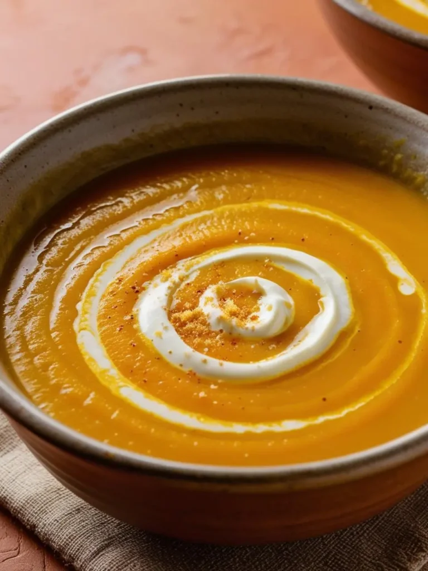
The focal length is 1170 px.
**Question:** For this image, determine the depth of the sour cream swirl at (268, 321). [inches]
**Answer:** 14.9 in

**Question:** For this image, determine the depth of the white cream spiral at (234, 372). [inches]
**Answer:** 14.3 in

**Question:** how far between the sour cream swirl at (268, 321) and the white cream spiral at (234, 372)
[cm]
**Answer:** 2.3 cm

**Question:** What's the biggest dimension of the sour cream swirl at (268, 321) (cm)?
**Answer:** 6.9 cm

